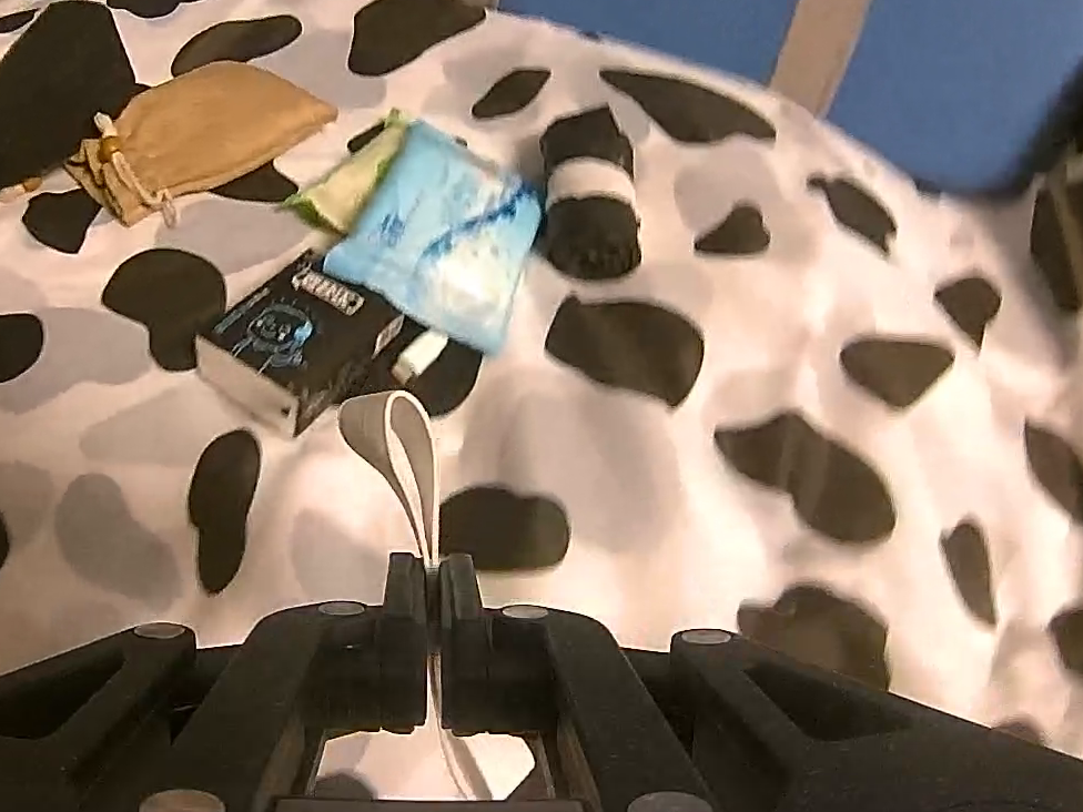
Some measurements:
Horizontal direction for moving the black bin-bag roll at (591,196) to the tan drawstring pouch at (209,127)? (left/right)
Left.
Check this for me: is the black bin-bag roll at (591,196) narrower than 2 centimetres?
Nope.
